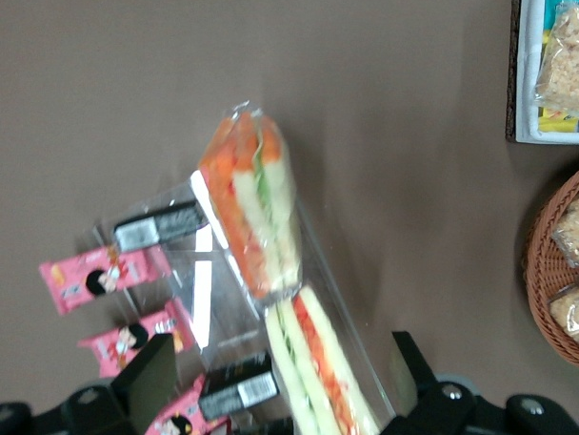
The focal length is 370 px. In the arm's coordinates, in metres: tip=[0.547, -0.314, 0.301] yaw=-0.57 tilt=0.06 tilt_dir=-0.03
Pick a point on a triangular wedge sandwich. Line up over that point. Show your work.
Triangular wedge sandwich: pixel (319, 371)
Spot straight below the gripper: (288, 262)
Gap right in the image ≈ 0.021 m
Gap up in the image ≈ -0.081 m
Image right, in the arm's axes = (cos(yaw), sin(yaw)) = (cos(-0.57), sin(-0.57)) = (0.842, -0.540)
Image up, in the arm's axes = (-sin(yaw), cos(yaw)) = (0.540, 0.842)
Move = gap right × image right + gap up × image up = 0.021 × (0.842, -0.540) + (-0.081) × (0.540, 0.842) = (-0.026, -0.080) m
Goal = tip + move = (0.547, -0.314) + (-0.026, -0.080) = (0.521, -0.394) m
Length of the move = √((-0.026)² + (-0.080)²) = 0.084 m
Lined up already (within 0.02 m)? 0.084 ≥ 0.02, so no
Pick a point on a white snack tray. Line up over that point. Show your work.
White snack tray: pixel (562, 66)
Spot straight below the gripper: (288, 262)
Gap right in the image ≈ 0.312 m
Gap up in the image ≈ 0.184 m
Image right, in the arm's axes = (cos(yaw), sin(yaw)) = (cos(-0.57), sin(-0.57)) = (0.842, -0.540)
Image up, in the arm's axes = (-sin(yaw), cos(yaw)) = (0.540, 0.842)
Move = gap right × image right + gap up × image up = 0.312 × (0.842, -0.540) + 0.184 × (0.540, 0.842) = (0.362, -0.014) m
Goal = tip + move = (0.547, -0.314) + (0.362, -0.014) = (0.909, -0.328) m
Length of the move = √(0.362² + (-0.014)²) = 0.362 m
Lined up already (within 0.02 m)? 0.362 ≥ 0.02, so no
